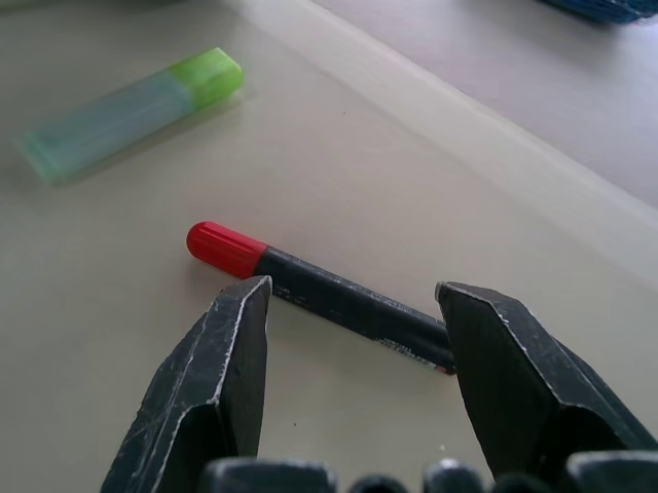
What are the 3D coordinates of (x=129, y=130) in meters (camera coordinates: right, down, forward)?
(-0.085, -0.050, 0.175)

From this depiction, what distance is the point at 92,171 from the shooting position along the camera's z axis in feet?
0.56

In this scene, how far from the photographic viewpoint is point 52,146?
0.16 meters

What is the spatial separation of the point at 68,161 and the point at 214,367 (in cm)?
14.3

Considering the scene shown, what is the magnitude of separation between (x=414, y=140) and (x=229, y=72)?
0.10m

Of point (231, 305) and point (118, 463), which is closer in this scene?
point (118, 463)

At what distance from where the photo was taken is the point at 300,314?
15.9cm

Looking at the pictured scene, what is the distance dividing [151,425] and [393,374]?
0.11 m

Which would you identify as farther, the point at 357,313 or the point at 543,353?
the point at 357,313

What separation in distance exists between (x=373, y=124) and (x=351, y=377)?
5.07 inches

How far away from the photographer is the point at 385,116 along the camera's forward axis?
0.21 m

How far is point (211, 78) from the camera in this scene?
0.625 feet

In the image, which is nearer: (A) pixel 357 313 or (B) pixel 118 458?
(B) pixel 118 458

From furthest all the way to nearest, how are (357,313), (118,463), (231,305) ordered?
(357,313) → (231,305) → (118,463)

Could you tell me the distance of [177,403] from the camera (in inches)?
2.31

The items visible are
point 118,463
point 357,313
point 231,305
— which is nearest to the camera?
point 118,463

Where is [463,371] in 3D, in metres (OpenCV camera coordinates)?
(0.030, 0.027, 0.087)

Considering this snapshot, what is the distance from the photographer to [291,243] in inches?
6.75

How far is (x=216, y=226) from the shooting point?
157mm

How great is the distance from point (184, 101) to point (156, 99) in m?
0.01

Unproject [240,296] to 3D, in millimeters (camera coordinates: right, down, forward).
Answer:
(-16, 10, 80)

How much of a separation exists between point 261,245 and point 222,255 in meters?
0.01

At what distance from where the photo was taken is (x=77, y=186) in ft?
0.54
